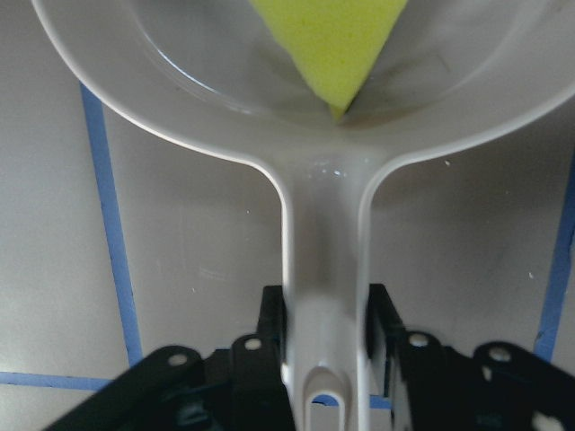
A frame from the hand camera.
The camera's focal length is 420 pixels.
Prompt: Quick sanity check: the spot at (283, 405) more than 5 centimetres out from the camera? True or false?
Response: True

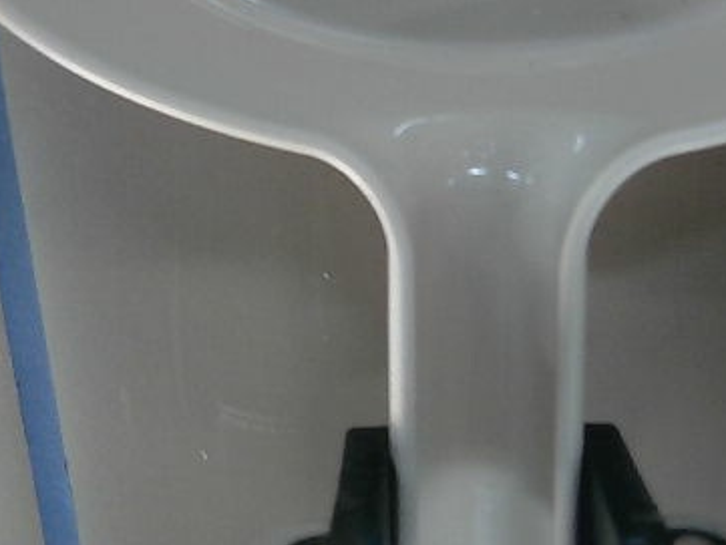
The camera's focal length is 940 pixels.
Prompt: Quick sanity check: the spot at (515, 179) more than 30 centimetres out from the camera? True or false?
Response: False

